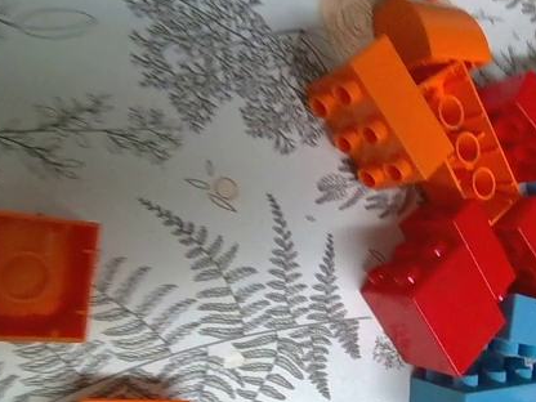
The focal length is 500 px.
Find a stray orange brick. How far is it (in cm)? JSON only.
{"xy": [19, 273], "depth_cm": 12.6}
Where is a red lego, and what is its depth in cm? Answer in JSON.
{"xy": [532, 125], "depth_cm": 21.0}
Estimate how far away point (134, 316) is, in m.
0.154
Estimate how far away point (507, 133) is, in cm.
22.2
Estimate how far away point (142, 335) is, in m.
0.155
